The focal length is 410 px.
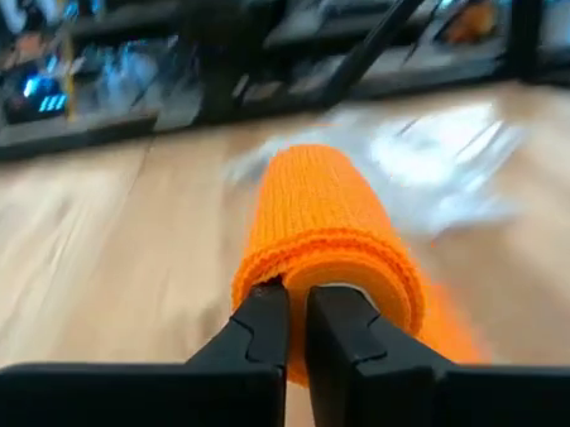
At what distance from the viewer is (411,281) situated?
0.10 metres

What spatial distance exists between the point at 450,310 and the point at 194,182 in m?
0.25

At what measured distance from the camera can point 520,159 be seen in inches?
13.65

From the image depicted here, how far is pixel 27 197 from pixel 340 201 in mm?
392

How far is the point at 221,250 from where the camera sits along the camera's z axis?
0.27 meters

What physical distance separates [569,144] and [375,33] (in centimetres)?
23.1

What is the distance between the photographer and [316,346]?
7.9cm

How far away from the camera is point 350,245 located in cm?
9.4

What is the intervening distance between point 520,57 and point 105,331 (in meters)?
0.53

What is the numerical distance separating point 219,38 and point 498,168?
319 mm

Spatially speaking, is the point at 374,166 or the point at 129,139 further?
the point at 129,139

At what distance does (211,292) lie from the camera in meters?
0.24

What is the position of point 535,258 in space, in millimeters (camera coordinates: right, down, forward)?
(138, 25, 236)

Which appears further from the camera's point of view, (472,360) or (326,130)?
(326,130)

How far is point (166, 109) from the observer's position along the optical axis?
0.54 m

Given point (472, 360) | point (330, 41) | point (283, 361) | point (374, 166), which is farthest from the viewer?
point (330, 41)

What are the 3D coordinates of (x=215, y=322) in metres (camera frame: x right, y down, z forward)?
(-0.037, 0.058, 0.215)

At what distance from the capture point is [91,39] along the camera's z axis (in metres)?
0.83

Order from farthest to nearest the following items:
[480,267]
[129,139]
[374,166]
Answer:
[129,139] > [374,166] > [480,267]

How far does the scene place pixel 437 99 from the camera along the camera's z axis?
51.3cm

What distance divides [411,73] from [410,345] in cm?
54.4

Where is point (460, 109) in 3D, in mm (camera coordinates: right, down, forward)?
(195, -117, 473)
